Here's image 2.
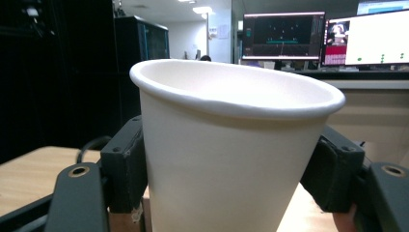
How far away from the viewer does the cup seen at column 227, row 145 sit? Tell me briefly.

I'd say 0.052 meters.

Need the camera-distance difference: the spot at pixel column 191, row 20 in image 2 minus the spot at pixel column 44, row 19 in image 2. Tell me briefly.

Approximately 3.511 meters.

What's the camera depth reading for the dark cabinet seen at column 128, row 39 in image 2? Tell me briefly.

Looks like 1.296 meters.

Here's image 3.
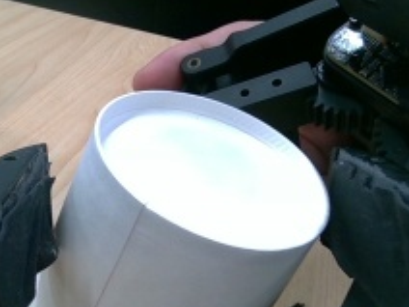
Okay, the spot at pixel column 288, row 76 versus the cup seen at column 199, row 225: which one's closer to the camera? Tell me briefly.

The cup seen at column 199, row 225, I think.

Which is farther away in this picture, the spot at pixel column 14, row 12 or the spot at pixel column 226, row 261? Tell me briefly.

Farther: the spot at pixel column 14, row 12

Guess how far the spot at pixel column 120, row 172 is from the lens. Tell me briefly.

I'd estimate 0.080 meters.

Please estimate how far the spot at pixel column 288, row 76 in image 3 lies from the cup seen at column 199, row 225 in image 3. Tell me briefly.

It's about 0.078 meters.

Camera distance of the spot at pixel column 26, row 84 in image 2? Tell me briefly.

1.153 meters from the camera.

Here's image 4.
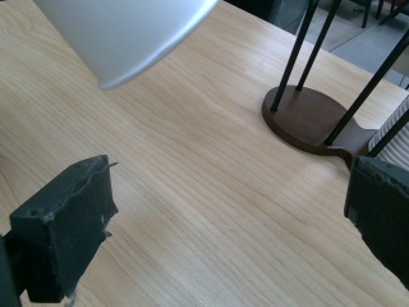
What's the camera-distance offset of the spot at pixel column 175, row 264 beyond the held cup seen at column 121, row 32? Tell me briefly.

It's 0.068 meters deeper.

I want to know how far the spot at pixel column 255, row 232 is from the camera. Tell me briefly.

Somewhere near 0.204 meters.

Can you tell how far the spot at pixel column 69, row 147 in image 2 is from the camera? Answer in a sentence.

The spot at pixel column 69, row 147 in image 2 sits about 1.407 meters away.

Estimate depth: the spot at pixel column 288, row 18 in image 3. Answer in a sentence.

The camera is 0.149 meters from the spot at pixel column 288, row 18 in image 3.

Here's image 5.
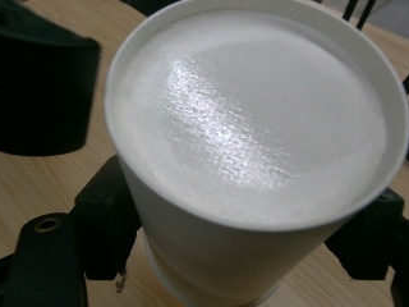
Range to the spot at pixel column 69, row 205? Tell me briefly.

The depth is 0.184 meters.

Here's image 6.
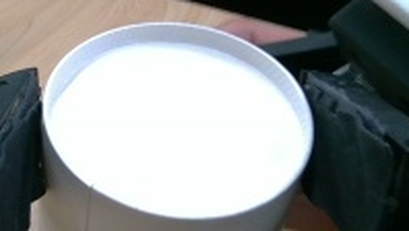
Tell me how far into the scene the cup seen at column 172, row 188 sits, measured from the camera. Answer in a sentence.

The cup seen at column 172, row 188 sits about 0.081 meters away.

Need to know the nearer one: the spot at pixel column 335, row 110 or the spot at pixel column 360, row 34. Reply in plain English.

The spot at pixel column 335, row 110, by the look of it.

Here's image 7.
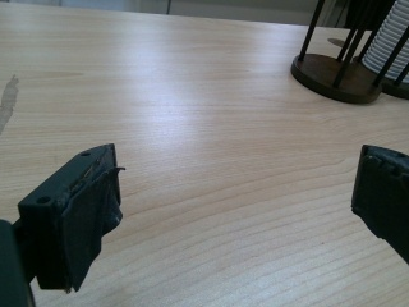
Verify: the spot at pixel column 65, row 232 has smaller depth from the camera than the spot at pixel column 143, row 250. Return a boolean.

True

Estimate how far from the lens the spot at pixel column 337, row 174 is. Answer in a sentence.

The camera is 0.206 meters from the spot at pixel column 337, row 174.

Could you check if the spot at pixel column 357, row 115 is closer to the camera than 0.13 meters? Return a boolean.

False

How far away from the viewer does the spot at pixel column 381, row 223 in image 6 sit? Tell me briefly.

The depth is 0.080 meters.

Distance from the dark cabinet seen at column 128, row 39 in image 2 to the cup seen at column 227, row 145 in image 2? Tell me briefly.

Estimated: 1.413 meters.

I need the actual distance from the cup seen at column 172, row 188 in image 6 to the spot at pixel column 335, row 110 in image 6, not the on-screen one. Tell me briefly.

About 0.036 meters, straight-line.

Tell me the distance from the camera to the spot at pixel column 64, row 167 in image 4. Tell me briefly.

The depth is 0.213 meters.

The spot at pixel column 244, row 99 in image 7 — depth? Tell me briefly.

That's 0.268 meters.

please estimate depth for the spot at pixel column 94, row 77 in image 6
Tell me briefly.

Roughly 0.098 meters.

